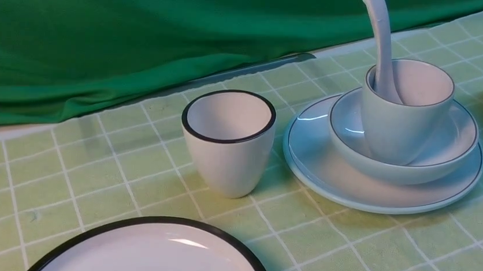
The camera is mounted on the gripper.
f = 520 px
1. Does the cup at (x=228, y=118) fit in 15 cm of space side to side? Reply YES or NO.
YES
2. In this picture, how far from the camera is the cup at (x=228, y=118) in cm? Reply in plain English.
Its depth is about 44.8 cm.
